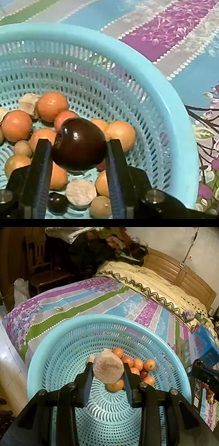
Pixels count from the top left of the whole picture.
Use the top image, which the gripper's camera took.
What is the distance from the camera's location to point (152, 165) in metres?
0.244

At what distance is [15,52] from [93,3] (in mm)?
230

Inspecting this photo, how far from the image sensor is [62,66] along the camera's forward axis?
320 mm

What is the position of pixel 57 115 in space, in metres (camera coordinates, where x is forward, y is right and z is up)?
(0.313, -0.064, -0.008)

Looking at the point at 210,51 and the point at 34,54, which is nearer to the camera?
the point at 34,54

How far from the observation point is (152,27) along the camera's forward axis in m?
0.432

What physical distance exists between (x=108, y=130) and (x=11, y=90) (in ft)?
0.521

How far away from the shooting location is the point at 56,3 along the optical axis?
0.483m

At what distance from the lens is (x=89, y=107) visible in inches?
12.95

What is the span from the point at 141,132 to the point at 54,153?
165 mm

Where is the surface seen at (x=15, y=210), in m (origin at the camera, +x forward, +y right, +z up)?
(0.074, -0.029, -0.034)

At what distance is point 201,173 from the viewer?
0.281 metres

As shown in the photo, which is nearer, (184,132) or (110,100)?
(184,132)

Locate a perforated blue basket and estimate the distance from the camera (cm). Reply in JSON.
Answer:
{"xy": [178, 139], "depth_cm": 20.7}

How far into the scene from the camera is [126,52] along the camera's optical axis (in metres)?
0.271

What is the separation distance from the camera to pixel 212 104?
1.102 ft

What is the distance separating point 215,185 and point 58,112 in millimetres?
213
